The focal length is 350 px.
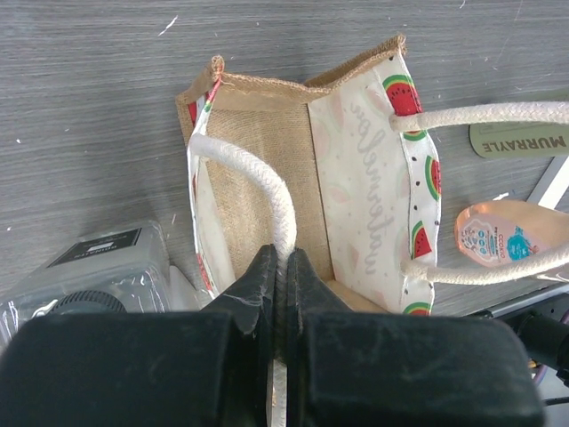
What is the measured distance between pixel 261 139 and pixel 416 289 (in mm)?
198

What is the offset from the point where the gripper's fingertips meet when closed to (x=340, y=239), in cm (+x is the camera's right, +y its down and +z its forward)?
(6.0, 0.9, 21.1)

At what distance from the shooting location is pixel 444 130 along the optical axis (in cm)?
42.2

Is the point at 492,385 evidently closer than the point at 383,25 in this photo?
Yes

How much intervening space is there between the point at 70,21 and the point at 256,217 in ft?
0.76

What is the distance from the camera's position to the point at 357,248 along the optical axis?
336 millimetres

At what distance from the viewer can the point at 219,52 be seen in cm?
32.7

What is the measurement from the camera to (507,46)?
439 mm

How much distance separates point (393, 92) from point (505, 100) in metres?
0.30

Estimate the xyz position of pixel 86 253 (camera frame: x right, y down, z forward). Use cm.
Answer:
(-12.5, 2.5, 21.9)

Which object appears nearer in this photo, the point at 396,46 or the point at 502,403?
the point at 502,403

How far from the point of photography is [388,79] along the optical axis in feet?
0.79

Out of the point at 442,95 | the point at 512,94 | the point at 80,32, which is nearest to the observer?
the point at 80,32

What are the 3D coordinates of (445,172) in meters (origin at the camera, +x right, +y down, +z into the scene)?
(0.199, -0.053, 0.431)

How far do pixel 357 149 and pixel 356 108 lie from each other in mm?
36

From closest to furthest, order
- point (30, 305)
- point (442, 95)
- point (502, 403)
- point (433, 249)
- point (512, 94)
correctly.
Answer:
1. point (502, 403)
2. point (30, 305)
3. point (433, 249)
4. point (442, 95)
5. point (512, 94)

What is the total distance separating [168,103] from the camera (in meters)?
0.32

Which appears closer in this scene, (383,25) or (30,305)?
(30,305)

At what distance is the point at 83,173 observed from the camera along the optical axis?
0.30 meters

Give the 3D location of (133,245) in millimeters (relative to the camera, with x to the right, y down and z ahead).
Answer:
(-96, 20, 220)

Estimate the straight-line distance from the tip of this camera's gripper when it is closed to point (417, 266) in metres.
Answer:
0.15

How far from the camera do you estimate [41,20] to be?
0.28 meters

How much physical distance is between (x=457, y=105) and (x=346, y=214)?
0.22 meters

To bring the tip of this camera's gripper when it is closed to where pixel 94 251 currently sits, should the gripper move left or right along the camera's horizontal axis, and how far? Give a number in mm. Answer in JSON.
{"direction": "left", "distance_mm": 120}

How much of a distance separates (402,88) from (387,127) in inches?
1.38

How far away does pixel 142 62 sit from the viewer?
30.6 centimetres

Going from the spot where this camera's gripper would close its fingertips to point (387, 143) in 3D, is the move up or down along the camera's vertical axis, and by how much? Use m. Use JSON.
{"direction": "up", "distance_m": 0.072}
